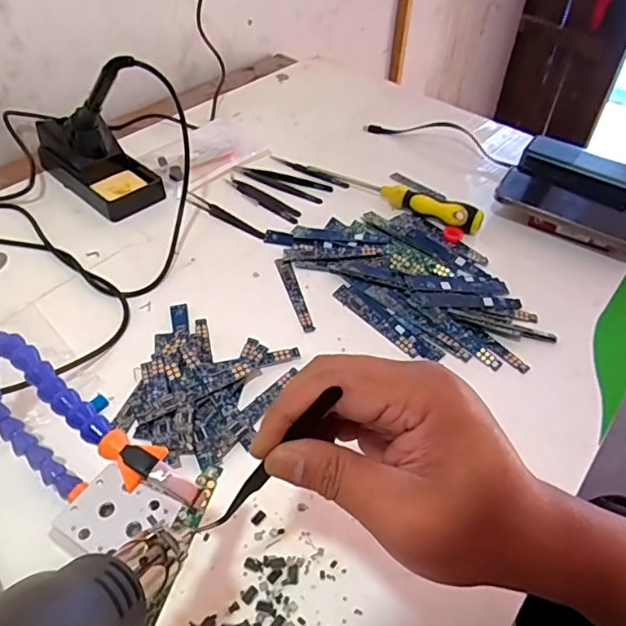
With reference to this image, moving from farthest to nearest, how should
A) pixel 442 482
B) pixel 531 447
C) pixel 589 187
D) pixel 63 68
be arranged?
pixel 63 68, pixel 589 187, pixel 531 447, pixel 442 482

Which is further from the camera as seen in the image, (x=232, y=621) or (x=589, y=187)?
(x=589, y=187)

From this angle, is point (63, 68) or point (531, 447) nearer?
point (531, 447)

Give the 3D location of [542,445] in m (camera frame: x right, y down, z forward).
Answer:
(0.183, 0.105, 0.429)

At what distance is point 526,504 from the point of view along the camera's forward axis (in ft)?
0.713

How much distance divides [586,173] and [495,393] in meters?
0.301

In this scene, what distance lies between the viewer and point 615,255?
22.10 inches

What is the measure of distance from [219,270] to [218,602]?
29.8 centimetres

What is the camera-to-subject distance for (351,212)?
1.957 feet

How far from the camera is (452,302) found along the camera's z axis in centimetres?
49.4

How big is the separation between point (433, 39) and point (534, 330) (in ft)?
3.624

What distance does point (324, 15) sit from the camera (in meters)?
0.989

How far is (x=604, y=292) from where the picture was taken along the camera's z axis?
527 millimetres

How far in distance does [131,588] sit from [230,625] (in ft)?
0.565

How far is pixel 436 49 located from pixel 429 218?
3.196 feet

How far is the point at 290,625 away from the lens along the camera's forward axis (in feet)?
1.048

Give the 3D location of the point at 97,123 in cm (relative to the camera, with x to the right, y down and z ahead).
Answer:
(-23.1, -20.3, 57.8)

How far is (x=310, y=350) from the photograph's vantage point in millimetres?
463

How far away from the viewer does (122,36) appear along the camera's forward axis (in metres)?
0.719

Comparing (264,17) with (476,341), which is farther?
(264,17)

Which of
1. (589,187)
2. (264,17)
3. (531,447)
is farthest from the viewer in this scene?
(264,17)

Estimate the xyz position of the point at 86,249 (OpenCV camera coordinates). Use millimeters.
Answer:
(-226, -64, 540)

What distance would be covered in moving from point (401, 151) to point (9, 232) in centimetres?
48.7
